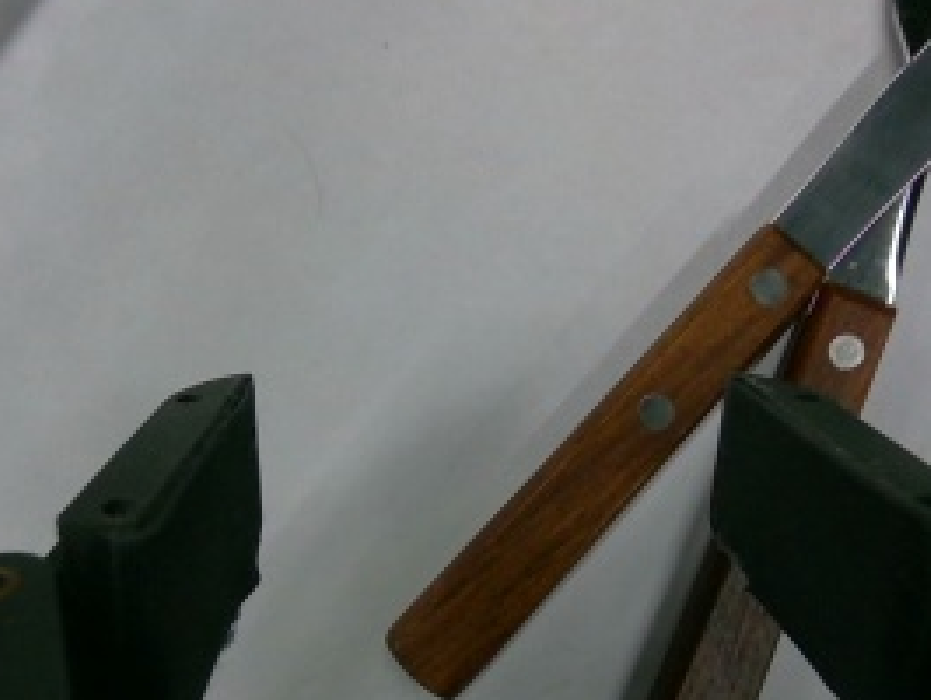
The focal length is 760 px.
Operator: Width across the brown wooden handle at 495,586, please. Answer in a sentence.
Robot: The true width of the brown wooden handle at 495,586 is 0.6 inches.
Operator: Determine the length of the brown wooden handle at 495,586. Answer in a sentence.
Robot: The true length of the brown wooden handle at 495,586, not its pixel size, is 3.9 inches.
